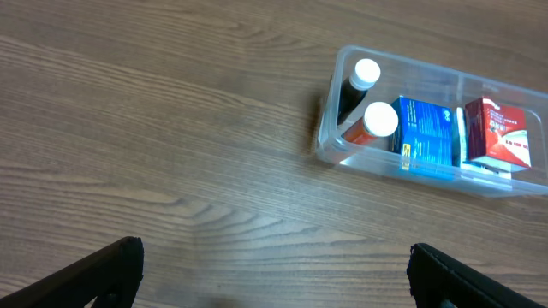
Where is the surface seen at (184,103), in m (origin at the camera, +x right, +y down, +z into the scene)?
(-0.126, -0.072, 0.388)

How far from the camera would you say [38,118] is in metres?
0.35

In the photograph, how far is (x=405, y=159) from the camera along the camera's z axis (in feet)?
1.02

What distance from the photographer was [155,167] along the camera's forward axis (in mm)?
358

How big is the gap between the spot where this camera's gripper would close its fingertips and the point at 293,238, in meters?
0.28

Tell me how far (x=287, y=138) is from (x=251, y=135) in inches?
2.01

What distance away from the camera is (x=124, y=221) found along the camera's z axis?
0.33 m

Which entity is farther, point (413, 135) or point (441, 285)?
point (413, 135)

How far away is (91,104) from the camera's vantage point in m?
0.37

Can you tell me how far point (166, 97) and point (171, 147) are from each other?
75 mm

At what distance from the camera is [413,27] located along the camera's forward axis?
49.2 centimetres

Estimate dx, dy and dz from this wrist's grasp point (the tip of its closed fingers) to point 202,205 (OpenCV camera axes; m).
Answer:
(-0.091, 0.031, 0.258)

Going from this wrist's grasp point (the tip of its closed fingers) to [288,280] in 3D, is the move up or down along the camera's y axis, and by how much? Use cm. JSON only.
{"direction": "down", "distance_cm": 12.2}

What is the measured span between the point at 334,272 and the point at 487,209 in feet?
0.85

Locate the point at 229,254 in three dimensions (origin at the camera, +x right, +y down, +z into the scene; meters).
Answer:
(-0.056, 0.123, 0.342)

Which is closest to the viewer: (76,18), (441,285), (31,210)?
(441,285)

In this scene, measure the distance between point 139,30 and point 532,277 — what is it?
0.67 m

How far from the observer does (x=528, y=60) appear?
20.16 inches

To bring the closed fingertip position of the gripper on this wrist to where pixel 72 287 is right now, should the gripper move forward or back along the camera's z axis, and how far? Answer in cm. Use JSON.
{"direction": "back", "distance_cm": 3.2}

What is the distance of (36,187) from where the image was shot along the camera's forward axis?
1.082ft

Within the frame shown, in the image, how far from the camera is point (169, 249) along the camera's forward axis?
1.093ft

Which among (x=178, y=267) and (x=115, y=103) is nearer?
(x=178, y=267)

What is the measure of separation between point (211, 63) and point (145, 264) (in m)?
0.28

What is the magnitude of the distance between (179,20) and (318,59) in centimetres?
22.4

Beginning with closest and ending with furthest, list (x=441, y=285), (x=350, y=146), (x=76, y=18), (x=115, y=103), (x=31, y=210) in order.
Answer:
(x=441, y=285) → (x=350, y=146) → (x=31, y=210) → (x=115, y=103) → (x=76, y=18)

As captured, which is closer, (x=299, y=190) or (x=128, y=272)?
(x=128, y=272)

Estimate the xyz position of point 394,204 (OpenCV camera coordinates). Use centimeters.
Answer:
(16.9, 7.0, 39.3)
